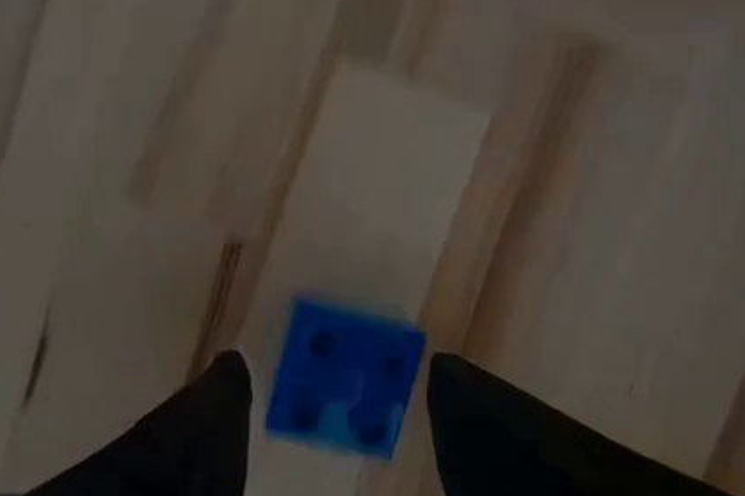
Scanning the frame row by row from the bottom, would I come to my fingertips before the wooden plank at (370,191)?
Yes.

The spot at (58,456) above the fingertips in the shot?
No.

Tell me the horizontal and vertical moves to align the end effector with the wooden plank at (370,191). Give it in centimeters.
Correction is 0.9cm to the right and 2.7cm up.

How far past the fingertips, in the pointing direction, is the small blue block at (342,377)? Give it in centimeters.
1.7cm along the approach axis.

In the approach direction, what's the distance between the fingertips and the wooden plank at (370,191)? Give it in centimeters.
Roughly 4.9cm.

